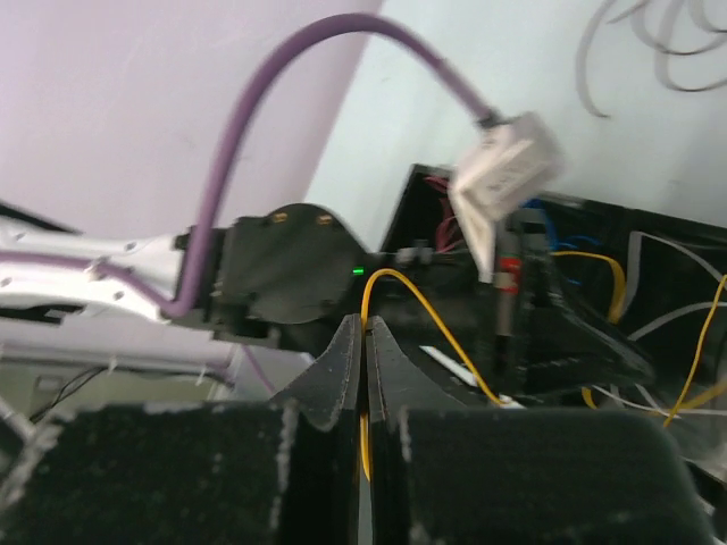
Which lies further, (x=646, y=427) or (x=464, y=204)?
(x=464, y=204)

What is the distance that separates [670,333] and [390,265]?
240 millimetres

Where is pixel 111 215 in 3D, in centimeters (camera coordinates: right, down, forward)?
(-41.3, -9.7, 70.9)

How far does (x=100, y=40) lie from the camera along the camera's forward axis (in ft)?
2.023

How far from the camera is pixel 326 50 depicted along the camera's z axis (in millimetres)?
790

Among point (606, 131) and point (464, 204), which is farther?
point (606, 131)

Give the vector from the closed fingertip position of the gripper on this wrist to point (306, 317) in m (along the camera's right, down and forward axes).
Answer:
(-0.027, 0.002, 0.049)

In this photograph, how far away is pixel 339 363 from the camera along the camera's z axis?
0.099 m

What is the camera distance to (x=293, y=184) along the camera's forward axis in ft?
2.801

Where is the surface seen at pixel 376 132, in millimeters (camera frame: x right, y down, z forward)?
(12, -227, 702)

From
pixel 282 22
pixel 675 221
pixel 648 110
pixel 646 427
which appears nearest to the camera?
pixel 646 427

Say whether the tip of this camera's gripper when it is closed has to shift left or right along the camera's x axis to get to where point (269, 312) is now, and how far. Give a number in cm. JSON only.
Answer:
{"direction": "left", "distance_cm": 4.4}

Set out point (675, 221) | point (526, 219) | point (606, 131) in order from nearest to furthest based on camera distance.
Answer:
1. point (526, 219)
2. point (675, 221)
3. point (606, 131)

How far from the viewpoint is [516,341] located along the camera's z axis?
23.6 centimetres

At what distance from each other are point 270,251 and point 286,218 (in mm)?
17

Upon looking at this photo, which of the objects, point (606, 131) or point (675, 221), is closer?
point (675, 221)

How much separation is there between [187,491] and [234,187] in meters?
0.818

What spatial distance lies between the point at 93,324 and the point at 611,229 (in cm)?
78.5

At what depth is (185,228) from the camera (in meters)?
0.776

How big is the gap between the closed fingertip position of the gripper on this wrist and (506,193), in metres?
0.098

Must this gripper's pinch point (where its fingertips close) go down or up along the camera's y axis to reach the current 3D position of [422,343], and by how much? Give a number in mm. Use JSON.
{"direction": "down", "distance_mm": 23}

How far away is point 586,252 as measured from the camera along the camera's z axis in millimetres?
341

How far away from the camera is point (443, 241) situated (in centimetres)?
52.8

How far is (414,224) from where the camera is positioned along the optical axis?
0.513 m

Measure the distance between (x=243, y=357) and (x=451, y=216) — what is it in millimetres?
539

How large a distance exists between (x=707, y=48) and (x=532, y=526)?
0.483 metres

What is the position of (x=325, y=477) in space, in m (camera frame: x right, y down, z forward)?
(-0.005, 0.023, 0.051)
